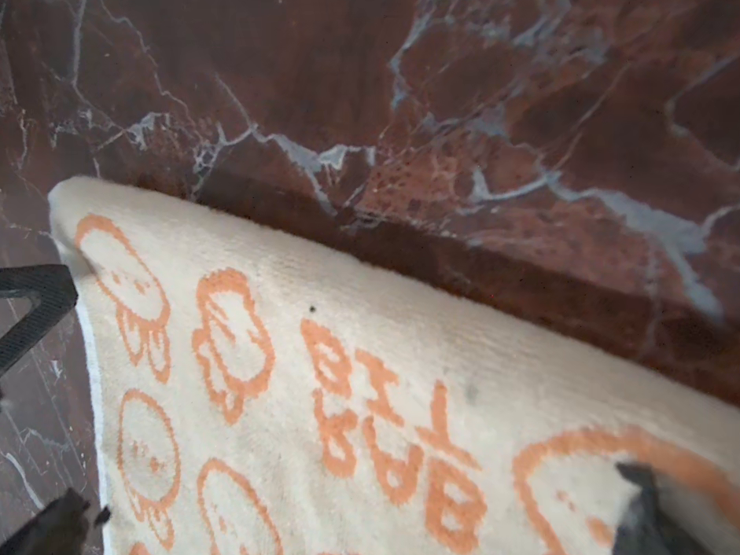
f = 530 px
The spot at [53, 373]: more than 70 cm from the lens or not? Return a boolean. false
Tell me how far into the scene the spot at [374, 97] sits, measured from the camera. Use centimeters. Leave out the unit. 12.8
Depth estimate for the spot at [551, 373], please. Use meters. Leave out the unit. 0.108
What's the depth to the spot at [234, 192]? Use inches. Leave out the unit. 6.6
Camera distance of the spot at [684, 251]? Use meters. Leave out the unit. 0.098
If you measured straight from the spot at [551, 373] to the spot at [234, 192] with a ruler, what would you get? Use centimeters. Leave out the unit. 10.8
